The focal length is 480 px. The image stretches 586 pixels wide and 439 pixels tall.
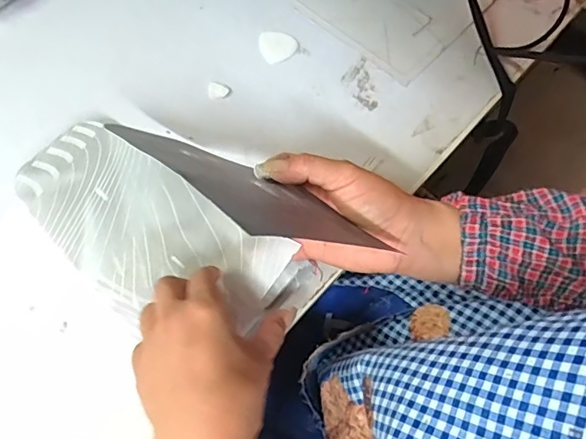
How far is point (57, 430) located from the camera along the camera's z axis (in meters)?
0.367

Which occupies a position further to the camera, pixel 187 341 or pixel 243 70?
pixel 243 70

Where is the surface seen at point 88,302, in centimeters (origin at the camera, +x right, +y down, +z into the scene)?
(-16.6, 6.8, 38.9)

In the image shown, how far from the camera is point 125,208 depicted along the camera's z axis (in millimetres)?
414

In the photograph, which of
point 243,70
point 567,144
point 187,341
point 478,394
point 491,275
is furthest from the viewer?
point 567,144

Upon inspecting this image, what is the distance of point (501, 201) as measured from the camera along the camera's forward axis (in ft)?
1.203

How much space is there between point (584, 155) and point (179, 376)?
113.2 centimetres

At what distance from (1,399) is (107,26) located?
0.377 meters

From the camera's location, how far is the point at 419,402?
11.03 inches

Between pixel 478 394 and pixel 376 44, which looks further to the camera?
pixel 376 44

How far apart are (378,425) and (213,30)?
43.0 centimetres

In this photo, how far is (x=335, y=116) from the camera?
19.33 inches

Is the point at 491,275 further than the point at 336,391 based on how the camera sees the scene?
No

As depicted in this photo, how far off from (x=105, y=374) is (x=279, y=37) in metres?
0.382

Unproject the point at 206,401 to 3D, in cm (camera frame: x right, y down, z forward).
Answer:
(-4.8, 9.9, 26.3)

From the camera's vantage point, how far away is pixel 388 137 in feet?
1.589

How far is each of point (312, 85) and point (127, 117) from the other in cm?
19.2

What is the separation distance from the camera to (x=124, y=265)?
1.299 ft

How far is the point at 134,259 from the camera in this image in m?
0.399

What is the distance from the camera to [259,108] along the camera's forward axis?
1.614ft

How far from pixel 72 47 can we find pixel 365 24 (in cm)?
31.7

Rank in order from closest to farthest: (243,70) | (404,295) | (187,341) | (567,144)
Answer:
(187,341)
(404,295)
(243,70)
(567,144)

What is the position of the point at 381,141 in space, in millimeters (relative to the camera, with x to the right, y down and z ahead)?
(88, -78, 483)
